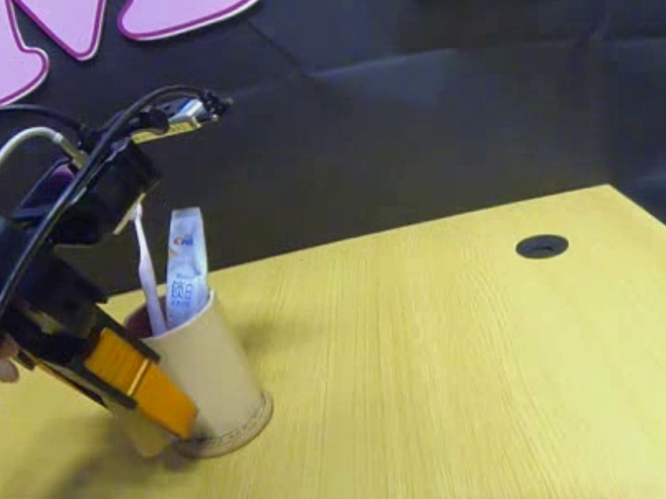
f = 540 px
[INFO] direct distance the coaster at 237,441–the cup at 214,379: 0.057 metres
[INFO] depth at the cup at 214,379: 0.363 metres
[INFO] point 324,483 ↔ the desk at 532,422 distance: 0.140 metres
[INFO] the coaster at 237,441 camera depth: 0.366 metres
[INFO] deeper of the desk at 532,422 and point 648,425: the desk at 532,422
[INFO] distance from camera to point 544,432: 0.289 metres
